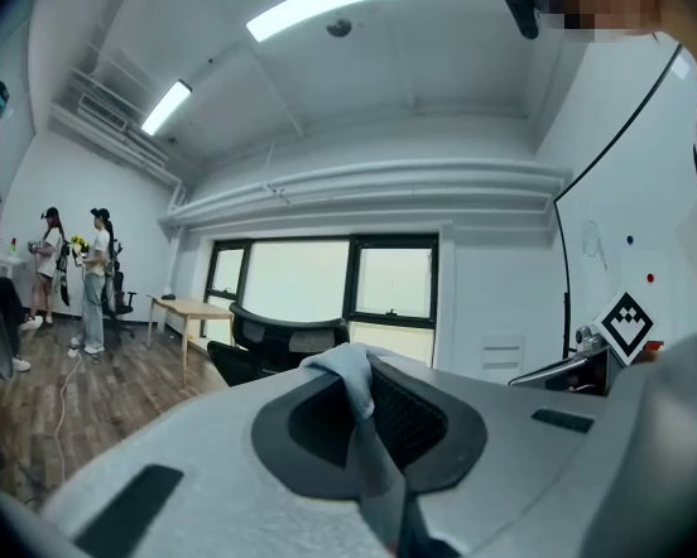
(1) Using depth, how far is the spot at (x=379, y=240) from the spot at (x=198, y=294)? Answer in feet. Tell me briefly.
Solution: approx 9.7 feet
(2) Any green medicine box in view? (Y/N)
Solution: N
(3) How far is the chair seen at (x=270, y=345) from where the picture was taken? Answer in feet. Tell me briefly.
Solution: Somewhere near 1.4 feet.
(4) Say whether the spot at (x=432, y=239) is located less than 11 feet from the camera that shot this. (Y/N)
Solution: Y
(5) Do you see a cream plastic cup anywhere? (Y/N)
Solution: N
